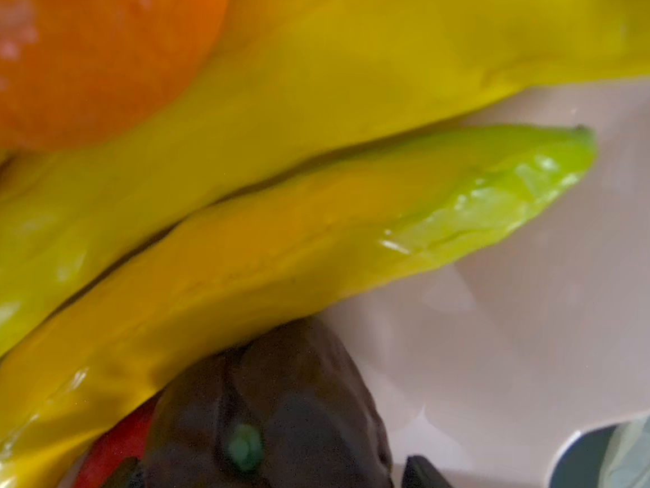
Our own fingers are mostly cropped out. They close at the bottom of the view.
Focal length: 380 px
Work out how much the end effector should move sideways and vertically to point at the dark brown lumpy fruit.
You'd go 0.1 cm to the left and 2.9 cm up.
